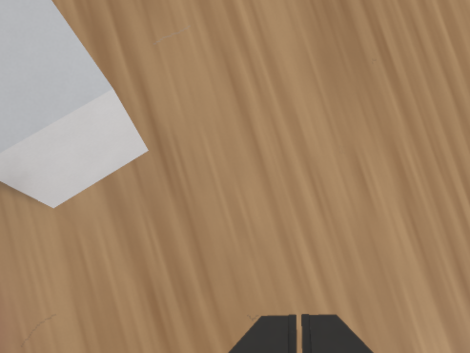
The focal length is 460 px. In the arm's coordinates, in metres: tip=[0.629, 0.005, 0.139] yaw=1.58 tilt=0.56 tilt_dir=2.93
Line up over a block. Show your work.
Block: at (34, 98)
Where the gripper would land: (270, 314)
Offset right in the picture ≈ -0.066 m
Offset up in the picture ≈ 0.061 m
Picture right, in the arm's axes = (cos(yaw), sin(yaw)) = (cos(1.58), sin(1.58)) = (-0.009, 1.000)
Picture up, in the arm's axes = (-sin(yaw), cos(yaw)) = (-1.000, -0.009)
Move = offset right × picture right + offset up × picture up = -0.066 × (-0.009, 1.000) + 0.061 × (-1.000, -0.009) = (-0.060, -0.067) m
Target = tip + move = (0.629, 0.005) + (-0.060, -0.067) = (0.569, -0.062) m
Distance to move = √((-0.060)² + (-0.067)²) = 0.090 m
Lined up to begin with (within 0.02 m)? 0.090 ≥ 0.02, so no
